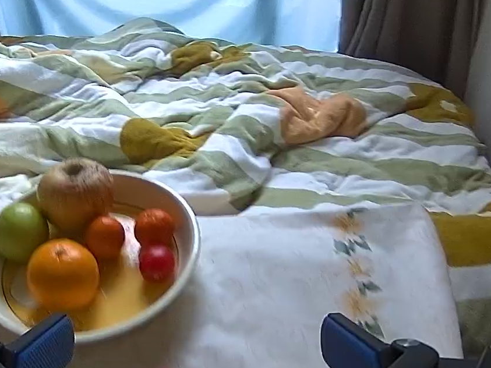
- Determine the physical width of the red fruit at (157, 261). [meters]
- about 0.029 m
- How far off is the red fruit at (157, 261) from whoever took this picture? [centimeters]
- about 34.6 cm
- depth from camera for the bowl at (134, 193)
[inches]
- about 16.6 in
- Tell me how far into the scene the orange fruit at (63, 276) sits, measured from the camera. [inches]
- about 12.3 in
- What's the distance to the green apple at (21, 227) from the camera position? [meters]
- about 0.350 m
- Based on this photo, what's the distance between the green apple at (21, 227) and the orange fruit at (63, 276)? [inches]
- about 2.9 in
